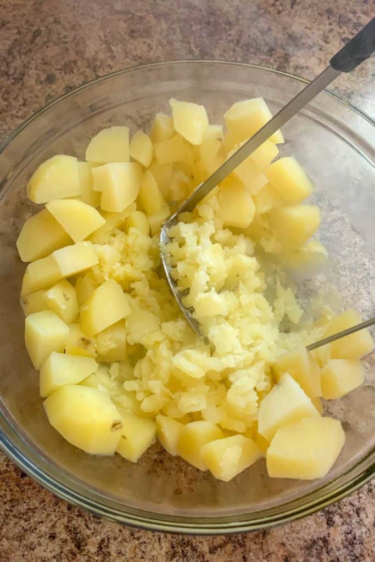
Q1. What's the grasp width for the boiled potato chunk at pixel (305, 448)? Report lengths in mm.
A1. The boiled potato chunk at pixel (305, 448) measures 33 mm across.

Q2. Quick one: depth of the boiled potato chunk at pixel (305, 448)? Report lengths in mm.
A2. The boiled potato chunk at pixel (305, 448) appears at a camera distance of 441 mm.

